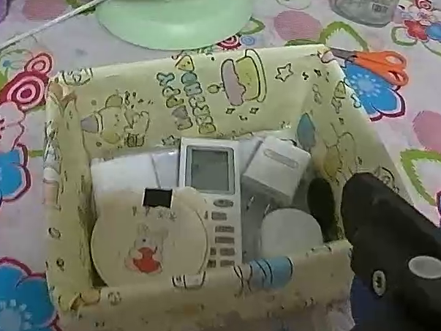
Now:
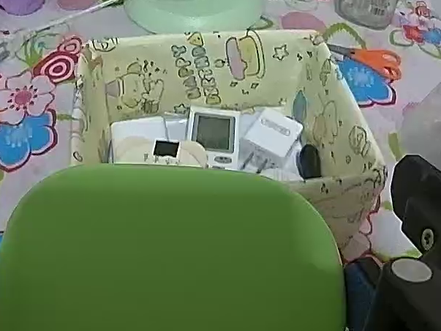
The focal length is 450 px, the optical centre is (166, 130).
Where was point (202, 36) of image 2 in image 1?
[193, 60]
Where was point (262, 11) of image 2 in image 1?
[251, 12]
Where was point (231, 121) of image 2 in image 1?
[229, 154]
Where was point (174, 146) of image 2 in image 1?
[166, 195]
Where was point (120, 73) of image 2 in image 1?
[97, 107]
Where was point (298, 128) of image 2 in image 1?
[306, 158]
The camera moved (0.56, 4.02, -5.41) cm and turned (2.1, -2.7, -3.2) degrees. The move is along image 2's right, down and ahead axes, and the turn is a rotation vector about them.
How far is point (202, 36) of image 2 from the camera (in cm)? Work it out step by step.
Match in image 1: (193, 60)
Lens distortion: small
Corrected for the turn = (193, 60) rotated by (-2.1, 2.7, 3.2) degrees = (218, 79)
Disparity in y = 79 - 36 = 43 px
Pixels from centre = 79 - 130 = -51 px
Depth = (focal length × move down - pixels from centre × move ahead) / disparity = (450 × 4.02 - (-51) × (-5.41)) / 43 = (1809 - 275.91) / 43 = 1533.09 / 43 = 35.7 cm
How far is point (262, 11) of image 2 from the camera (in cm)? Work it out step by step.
Match in image 1: (251, 12)
Lens distortion: too large to triangulate
Estimated depth ≈ 54.2 cm
